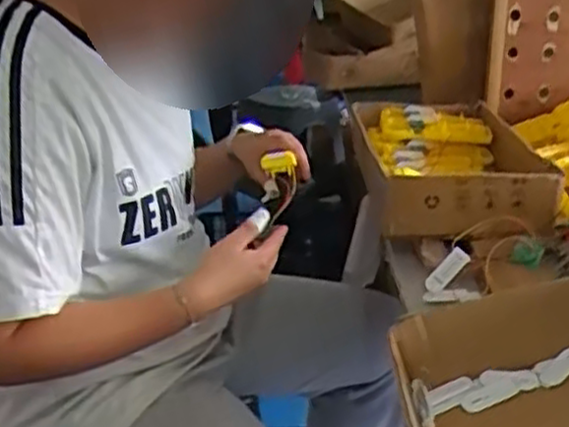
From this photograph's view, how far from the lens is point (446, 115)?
4.137 ft

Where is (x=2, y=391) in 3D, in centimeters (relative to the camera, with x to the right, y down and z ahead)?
(-31.1, 19.8, 85.4)

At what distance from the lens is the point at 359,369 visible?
112.4 cm

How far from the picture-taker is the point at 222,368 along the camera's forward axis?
97.6cm

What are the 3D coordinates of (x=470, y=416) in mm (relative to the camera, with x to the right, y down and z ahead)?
(151, 165, 594)

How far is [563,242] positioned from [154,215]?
1.535 ft

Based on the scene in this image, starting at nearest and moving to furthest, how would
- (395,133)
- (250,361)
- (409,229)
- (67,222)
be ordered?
(67,222) → (409,229) → (250,361) → (395,133)

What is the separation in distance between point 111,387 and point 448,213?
43.5cm

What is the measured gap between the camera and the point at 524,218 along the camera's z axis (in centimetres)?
86.3

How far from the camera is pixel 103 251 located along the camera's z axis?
0.851 metres

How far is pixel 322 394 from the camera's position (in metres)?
1.164

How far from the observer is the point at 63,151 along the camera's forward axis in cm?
75.4

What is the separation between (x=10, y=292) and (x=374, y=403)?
0.646 meters

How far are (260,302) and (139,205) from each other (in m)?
0.259

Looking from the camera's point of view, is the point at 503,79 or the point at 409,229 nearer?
the point at 409,229

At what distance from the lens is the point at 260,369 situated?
1.041m

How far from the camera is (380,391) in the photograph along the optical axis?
1.161 meters

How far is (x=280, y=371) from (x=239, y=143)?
1.090ft

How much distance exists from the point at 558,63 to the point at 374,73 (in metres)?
0.718

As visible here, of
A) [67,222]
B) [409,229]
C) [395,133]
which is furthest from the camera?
[395,133]

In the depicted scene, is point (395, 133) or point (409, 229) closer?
point (409, 229)

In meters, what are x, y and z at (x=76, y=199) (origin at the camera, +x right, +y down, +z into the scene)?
(-0.211, -0.014, 0.793)

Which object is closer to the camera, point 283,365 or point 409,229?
point 409,229
